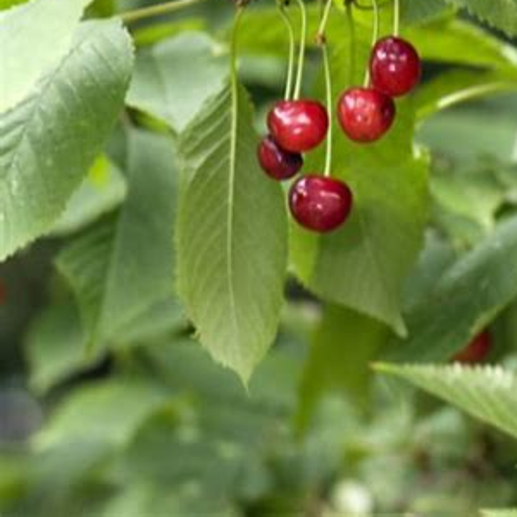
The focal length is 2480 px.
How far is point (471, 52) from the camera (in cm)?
88.4
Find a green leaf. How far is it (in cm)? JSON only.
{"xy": [228, 235], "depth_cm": 71.3}
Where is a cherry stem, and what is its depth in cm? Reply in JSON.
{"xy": [328, 111], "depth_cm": 74.2}
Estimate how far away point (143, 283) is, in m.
0.881
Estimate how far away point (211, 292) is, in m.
0.712
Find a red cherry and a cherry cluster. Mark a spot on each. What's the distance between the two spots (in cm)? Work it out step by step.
Red cherry: pixel (319, 202), depth ≈ 72.2 cm
Cherry cluster: pixel (355, 124), depth ≈ 71.5 cm
Difference in the image plane ≈ 2.5 cm
Depth difference = 72.2 − 71.5 = 0.7 cm
Straight-line distance = √(difference in the image plane² + depth difference²) = √(2.5² + 0.7²) = 2.6 cm
